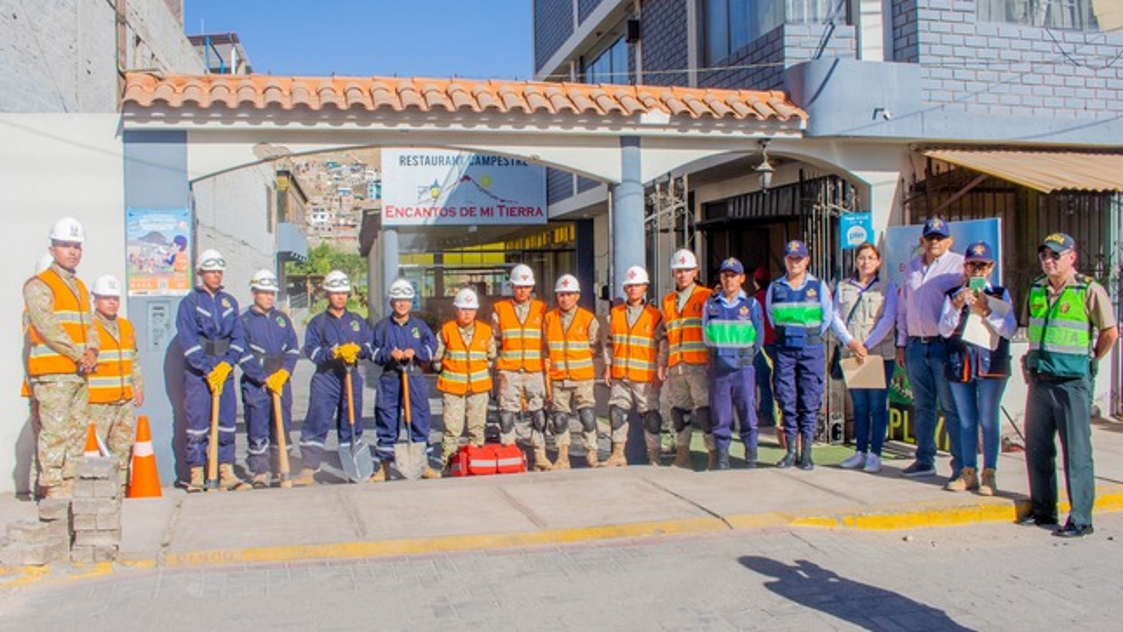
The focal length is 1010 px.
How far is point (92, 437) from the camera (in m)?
7.26
